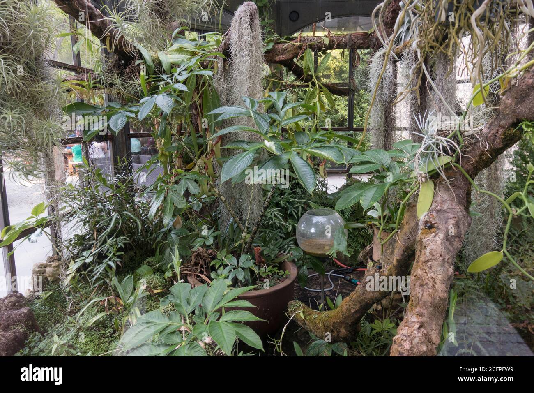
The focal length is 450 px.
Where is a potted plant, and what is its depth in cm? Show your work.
Pixel: (272, 177)
Edges: (252, 327), (282, 93)
Size in the image = √((282 - 252)² + (327 - 93)²) = 236 px
Real size ≈ 124.6 cm
Depth = focal length × real size / size in the image = 450 × 124.6 / 236 = 237.6 cm
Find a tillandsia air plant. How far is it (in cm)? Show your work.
Pixel: (433, 145)
Edges: (423, 114), (445, 178)
Size in the image = √((445 - 423)² + (178 - 114)²) = 68 px
Real size ≈ 24.9 cm
Depth = focal length × real size / size in the image = 450 × 24.9 / 68 = 164.8 cm
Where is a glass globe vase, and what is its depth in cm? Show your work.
Pixel: (318, 231)
Edges: (304, 252), (331, 209)
Size in the image = √((331 - 304)² + (252 - 209)²) = 51 px
Real size ≈ 26.4 cm
Depth = focal length × real size / size in the image = 450 × 26.4 / 51 = 232.9 cm
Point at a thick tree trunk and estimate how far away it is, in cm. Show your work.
Pixel: (434, 268)
Edges: (413, 353), (458, 172)
Size in the image = √((458 - 413)² + (353 - 172)²) = 187 px
Real size ≈ 63.5 cm
Depth = focal length × real size / size in the image = 450 × 63.5 / 187 = 152.8 cm
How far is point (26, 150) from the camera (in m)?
2.045
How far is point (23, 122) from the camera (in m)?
1.949
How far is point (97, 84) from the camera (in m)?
2.855
